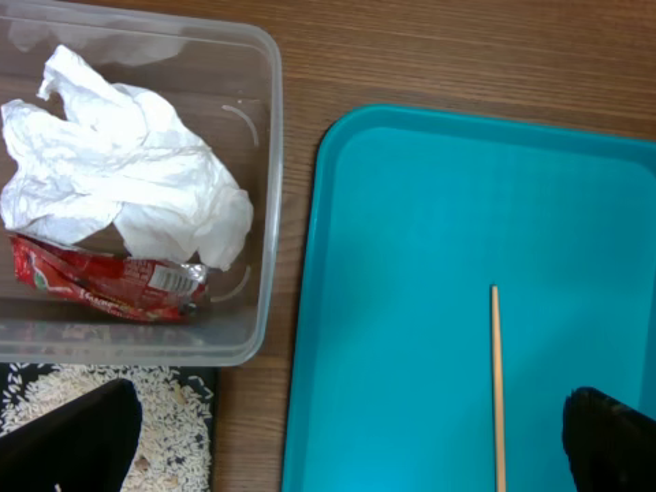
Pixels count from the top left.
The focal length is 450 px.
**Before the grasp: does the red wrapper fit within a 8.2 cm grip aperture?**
Yes.

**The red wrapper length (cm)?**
12.3 cm.

